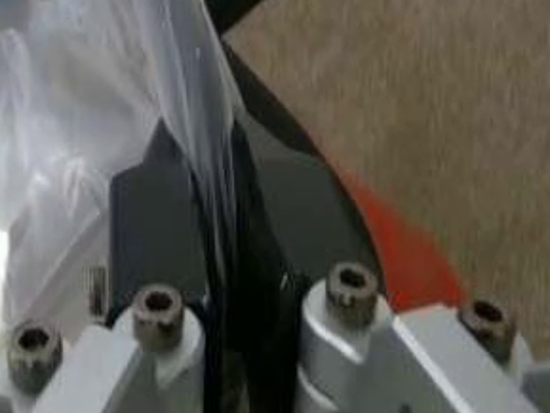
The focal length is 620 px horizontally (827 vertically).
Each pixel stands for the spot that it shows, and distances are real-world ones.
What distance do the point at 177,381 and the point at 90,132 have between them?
82 millimetres

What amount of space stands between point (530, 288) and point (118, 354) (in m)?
0.42

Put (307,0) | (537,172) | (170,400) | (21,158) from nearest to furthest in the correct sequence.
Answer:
(170,400) < (21,158) < (537,172) < (307,0)

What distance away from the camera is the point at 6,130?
16.1 centimetres

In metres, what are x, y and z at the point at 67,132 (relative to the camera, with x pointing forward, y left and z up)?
(0.154, 0.054, 0.014)

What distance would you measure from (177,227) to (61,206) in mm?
69

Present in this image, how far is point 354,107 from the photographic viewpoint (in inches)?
20.82

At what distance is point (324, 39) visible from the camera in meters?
0.55

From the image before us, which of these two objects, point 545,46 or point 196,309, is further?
point 545,46

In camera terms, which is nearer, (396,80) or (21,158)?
(21,158)

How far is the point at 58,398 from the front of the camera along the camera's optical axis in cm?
6.8

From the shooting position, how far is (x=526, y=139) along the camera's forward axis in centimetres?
46.5

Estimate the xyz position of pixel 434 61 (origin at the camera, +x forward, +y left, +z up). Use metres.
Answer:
(0.504, -0.119, 0.084)

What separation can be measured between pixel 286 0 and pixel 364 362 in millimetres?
512

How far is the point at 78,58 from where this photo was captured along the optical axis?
15.1 cm

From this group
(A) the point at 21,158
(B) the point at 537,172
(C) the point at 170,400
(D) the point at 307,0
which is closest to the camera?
(C) the point at 170,400

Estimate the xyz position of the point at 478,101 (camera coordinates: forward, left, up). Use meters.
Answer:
(0.484, -0.143, 0.058)

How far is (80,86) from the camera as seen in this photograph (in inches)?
5.95

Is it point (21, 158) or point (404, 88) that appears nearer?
point (21, 158)

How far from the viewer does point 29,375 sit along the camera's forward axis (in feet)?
0.25

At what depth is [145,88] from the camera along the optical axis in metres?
0.14

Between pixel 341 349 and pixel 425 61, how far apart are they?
17.46 inches
